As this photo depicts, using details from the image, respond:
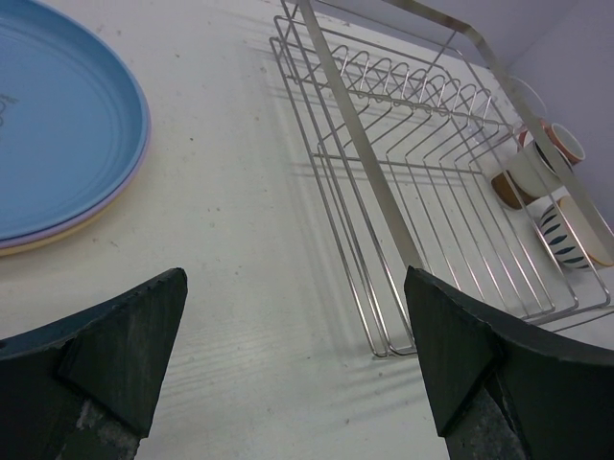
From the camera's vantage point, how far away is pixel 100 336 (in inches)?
3.47

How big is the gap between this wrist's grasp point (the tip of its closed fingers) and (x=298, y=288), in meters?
0.17

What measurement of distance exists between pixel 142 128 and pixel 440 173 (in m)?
0.38

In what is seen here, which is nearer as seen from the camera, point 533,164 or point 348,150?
point 348,150

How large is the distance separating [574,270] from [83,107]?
2.099 ft

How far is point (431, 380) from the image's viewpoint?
0.393 feet

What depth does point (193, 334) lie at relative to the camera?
0.838 feet

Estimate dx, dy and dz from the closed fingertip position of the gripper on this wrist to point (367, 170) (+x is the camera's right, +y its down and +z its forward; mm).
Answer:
(46, -68, 113)

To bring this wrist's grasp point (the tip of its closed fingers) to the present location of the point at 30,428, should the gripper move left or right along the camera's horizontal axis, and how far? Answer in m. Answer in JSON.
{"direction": "left", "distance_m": 0.043}

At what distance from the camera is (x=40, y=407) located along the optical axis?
69 mm

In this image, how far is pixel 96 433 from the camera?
8.7cm

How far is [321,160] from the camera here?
1.328ft

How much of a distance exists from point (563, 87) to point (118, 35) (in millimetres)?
837

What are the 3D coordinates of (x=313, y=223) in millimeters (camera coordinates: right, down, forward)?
(0, -9, 356)

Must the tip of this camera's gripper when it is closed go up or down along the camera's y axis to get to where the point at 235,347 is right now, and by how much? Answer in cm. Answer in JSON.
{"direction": "down", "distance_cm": 5.7}

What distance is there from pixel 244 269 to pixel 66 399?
22.2cm

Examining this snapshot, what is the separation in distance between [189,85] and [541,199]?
1.855 ft

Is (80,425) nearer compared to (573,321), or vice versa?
(80,425)

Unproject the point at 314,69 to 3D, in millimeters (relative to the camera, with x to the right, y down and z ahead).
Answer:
(1, -210, 479)

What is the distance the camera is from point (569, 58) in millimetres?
767

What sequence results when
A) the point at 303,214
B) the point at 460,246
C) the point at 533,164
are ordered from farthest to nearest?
1. the point at 533,164
2. the point at 460,246
3. the point at 303,214

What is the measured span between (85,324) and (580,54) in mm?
971

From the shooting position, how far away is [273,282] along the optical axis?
0.30m

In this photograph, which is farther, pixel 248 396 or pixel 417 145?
pixel 417 145

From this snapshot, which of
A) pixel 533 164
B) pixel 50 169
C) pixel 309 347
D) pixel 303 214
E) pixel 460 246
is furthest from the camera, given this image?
pixel 533 164

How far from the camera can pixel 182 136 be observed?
33.3 cm

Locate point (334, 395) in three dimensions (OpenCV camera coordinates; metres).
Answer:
(0.016, 0.123, 0.282)
